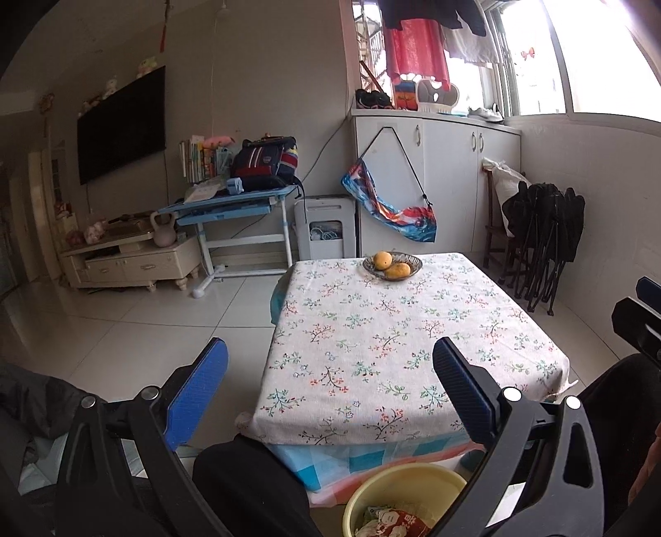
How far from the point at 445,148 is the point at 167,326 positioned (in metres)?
1.889

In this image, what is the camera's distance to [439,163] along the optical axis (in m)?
1.335

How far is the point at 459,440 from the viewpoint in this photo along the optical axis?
1.029 feet

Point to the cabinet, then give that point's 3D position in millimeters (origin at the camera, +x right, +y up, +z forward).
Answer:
(434, 182), at (639, 518, 1385)

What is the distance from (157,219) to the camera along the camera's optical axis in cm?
137.0

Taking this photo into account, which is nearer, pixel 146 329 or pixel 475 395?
pixel 475 395

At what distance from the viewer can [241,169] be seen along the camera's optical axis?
1.171 m

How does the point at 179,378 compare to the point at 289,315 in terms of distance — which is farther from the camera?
the point at 289,315

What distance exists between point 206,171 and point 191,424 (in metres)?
1.703

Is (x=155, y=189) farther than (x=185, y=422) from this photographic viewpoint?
Yes

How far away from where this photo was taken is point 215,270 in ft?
5.605

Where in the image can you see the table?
(413, 351)

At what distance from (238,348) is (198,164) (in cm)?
116.0

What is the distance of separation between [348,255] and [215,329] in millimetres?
894

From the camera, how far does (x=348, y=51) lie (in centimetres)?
126.3

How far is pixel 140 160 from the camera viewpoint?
1.473 meters

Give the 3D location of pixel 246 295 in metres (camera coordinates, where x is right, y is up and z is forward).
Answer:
(-0.488, -0.159, 1.448)

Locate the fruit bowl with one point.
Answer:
(393, 267)

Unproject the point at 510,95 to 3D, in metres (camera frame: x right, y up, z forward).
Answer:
(1.417, 1.342, 1.239)

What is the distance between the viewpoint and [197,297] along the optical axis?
143.1cm
